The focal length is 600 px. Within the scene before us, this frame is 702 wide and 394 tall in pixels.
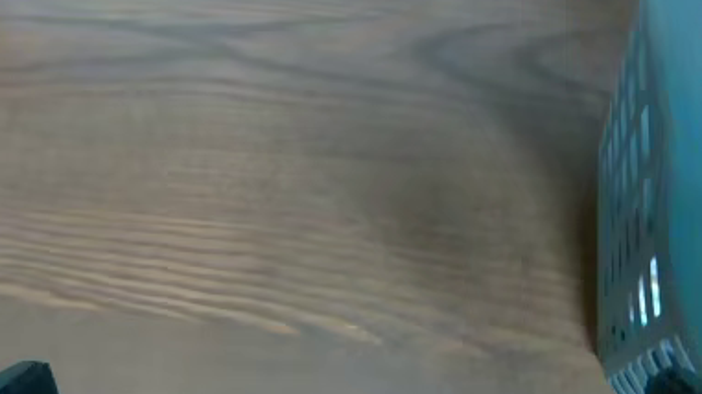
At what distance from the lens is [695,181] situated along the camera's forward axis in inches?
6.19

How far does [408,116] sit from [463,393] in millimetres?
221

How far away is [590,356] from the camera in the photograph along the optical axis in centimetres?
40.5

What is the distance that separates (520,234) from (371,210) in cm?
11.4

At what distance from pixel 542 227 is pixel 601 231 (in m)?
0.05

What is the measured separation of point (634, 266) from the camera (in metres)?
0.29

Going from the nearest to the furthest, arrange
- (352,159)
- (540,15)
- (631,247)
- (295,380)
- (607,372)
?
(631,247) → (607,372) → (295,380) → (352,159) → (540,15)

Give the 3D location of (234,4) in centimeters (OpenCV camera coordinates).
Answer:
(-11.2, -18.6, 57.3)

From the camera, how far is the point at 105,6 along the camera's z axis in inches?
23.34

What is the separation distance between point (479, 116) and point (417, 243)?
121mm

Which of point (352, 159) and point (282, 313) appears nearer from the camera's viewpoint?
point (282, 313)

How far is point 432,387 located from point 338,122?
22.5 cm

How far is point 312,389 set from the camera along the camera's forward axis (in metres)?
0.42

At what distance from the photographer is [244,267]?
1.516 feet

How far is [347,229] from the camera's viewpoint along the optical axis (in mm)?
464

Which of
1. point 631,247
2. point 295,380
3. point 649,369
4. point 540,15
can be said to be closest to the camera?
point 649,369

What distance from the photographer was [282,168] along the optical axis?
49.3 centimetres

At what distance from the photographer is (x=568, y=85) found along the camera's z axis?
492mm

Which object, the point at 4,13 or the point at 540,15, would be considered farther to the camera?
the point at 4,13

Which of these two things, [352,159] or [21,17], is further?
[21,17]

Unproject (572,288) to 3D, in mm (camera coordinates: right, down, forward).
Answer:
(156, 64, 425)

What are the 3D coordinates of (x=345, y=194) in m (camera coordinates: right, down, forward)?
(-0.004, -0.002, 0.477)

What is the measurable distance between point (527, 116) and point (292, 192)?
200mm
